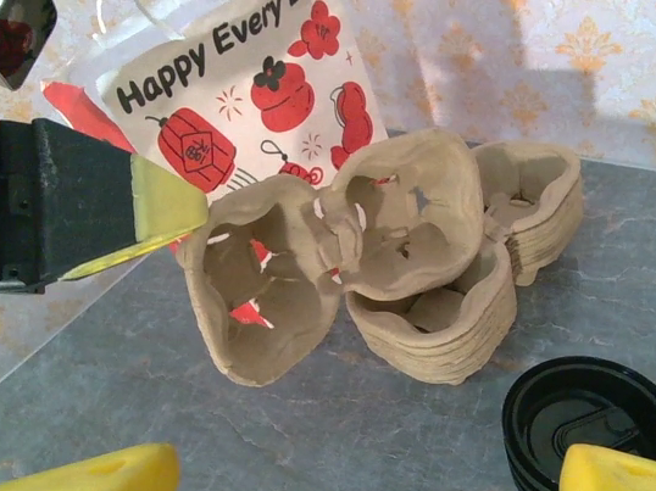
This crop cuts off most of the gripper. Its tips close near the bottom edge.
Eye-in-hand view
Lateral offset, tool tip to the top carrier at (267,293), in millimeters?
59 mm left
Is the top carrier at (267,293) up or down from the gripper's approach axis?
down
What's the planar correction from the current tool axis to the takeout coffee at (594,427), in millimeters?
125 mm right, 113 mm down
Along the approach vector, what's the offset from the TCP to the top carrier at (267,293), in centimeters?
17.7 cm
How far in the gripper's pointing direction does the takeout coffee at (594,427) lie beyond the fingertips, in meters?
0.136 m
